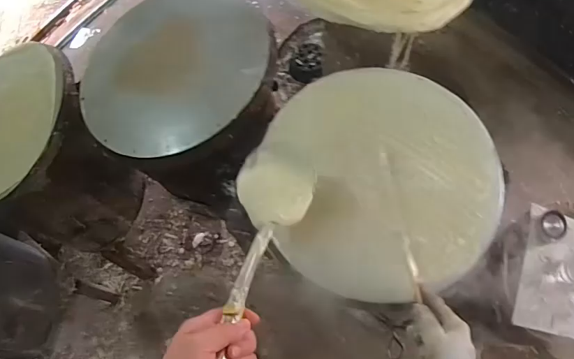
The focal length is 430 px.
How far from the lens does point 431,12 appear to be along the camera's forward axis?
72.7 centimetres

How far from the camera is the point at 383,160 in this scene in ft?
1.989

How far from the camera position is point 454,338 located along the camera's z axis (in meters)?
0.482

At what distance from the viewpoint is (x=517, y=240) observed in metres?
0.928

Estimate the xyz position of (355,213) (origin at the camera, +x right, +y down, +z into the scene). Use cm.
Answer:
(9.6, 4.9, 60.0)

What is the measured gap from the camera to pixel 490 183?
2.083ft

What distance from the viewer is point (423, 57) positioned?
67.76 inches

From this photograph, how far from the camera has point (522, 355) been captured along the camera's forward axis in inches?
48.37

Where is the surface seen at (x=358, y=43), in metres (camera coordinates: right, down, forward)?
(0.154, -0.311, 0.937)

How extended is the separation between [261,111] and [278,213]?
32.0 cm

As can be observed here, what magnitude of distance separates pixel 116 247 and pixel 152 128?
64.0 cm

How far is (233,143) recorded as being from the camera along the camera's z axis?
0.779 metres

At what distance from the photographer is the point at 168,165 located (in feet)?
2.527

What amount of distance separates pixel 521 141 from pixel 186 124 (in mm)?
1445

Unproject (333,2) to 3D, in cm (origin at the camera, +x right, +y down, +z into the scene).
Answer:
(7.4, -32.7, 74.7)
